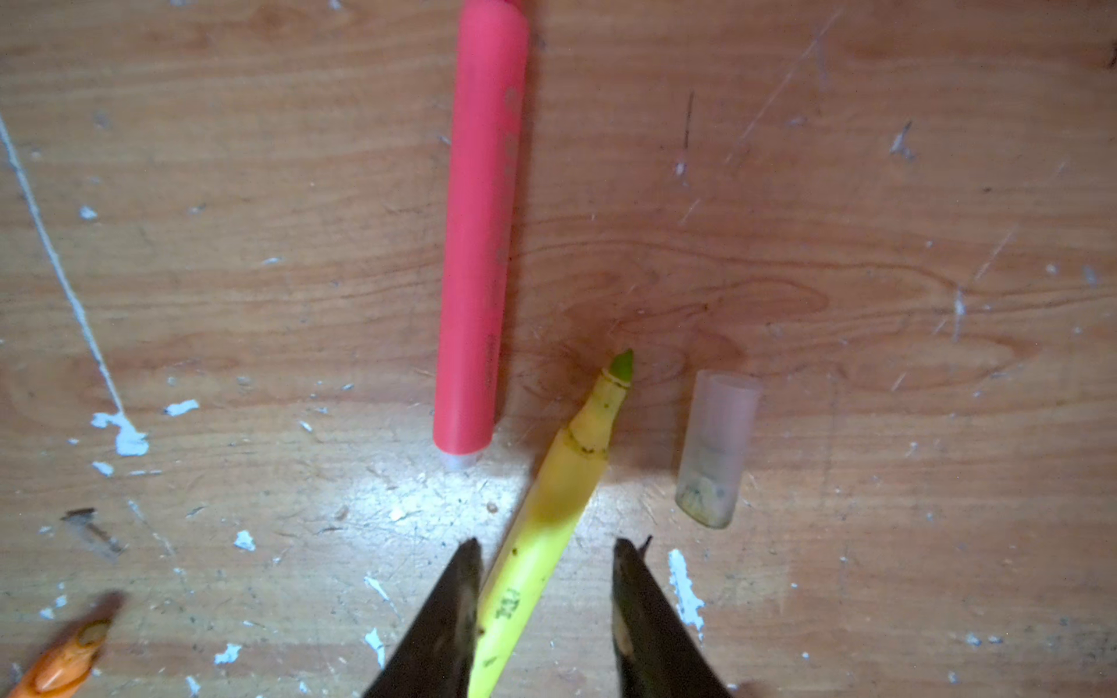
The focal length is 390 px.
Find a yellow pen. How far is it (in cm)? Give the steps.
Position in the image: (576, 461)
Opposite edges: (520, 509), (571, 535)
Span in the image = sqrt((571 - 520)^2 + (535 - 509)^2) = 57 px
Real span: about 1.5 cm
Distance from the camera = focal length * real span / span in the image = 390 * 1.5 / 57 = 10.3 cm
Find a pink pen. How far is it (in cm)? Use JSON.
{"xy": [471, 423], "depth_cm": 9.8}
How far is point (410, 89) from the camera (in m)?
0.094
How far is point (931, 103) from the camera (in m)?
0.090
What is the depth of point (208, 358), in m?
0.110
